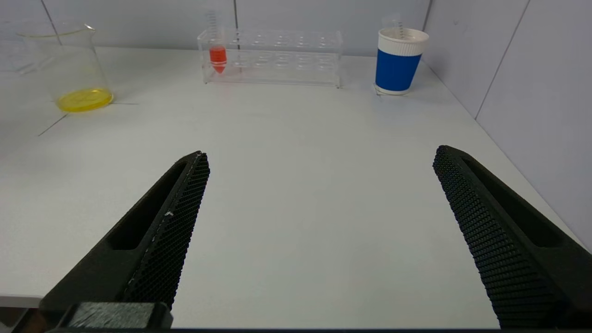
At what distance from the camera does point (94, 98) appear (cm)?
43.9 centimeters
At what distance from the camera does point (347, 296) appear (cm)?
22.4 centimeters
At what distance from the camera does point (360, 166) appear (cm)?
35.0 centimeters
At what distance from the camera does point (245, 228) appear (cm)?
27.4 centimeters
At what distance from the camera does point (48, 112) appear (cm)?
42.8 centimeters
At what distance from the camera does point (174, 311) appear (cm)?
21.1 centimeters
